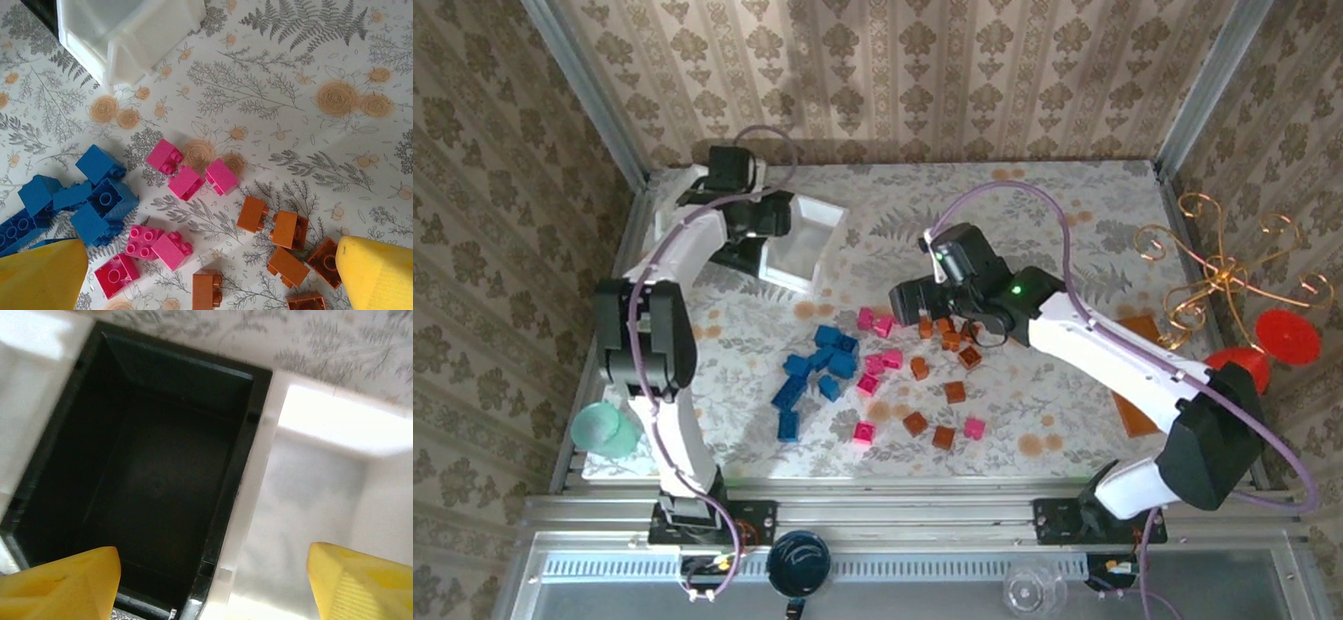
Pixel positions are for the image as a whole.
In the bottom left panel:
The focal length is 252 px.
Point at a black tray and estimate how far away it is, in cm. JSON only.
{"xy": [161, 471], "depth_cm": 22.0}
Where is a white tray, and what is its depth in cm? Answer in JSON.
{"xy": [323, 503], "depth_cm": 21.5}
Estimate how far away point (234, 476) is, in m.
0.14
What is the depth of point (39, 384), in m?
0.24
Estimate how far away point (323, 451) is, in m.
0.22
